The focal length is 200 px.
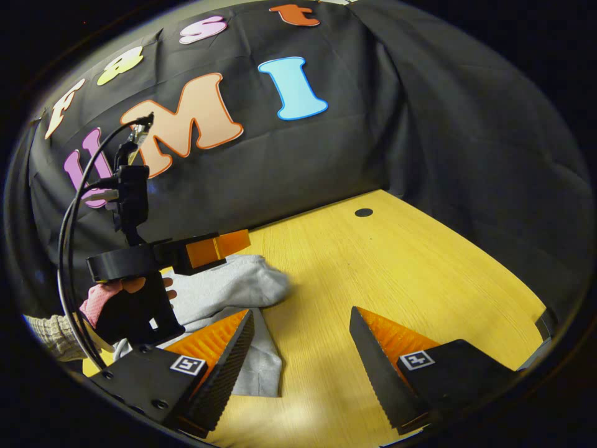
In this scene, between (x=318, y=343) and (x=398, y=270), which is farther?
(x=398, y=270)

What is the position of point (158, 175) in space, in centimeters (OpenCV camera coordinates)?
(-47.7, -19.0, 53.9)

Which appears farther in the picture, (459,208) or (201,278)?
(459,208)

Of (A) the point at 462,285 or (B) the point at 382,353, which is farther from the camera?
(A) the point at 462,285

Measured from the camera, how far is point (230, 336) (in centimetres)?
9.8

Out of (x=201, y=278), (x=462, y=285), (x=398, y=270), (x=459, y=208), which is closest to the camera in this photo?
(x=462, y=285)

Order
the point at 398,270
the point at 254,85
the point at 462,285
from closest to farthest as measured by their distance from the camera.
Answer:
the point at 462,285
the point at 398,270
the point at 254,85

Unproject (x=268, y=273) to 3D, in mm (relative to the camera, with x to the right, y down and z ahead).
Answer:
(-64, 118, 405)

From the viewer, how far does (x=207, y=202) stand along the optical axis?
61.9 cm

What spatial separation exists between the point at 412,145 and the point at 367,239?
589mm

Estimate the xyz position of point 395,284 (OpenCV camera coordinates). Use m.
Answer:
(0.166, 0.117, 0.299)

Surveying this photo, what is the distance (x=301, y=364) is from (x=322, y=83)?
862 mm

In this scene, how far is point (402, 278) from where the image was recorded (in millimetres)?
306

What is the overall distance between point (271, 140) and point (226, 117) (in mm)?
179

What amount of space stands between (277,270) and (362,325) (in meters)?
0.326

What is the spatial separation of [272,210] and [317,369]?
0.552 m

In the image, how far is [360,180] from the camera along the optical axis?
0.684m

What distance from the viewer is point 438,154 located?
0.640 m

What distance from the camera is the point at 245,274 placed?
15.94 inches

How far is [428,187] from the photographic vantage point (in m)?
0.766

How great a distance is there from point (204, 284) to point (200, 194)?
1.148ft

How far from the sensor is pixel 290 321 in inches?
11.48

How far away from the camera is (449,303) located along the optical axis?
0.218 meters
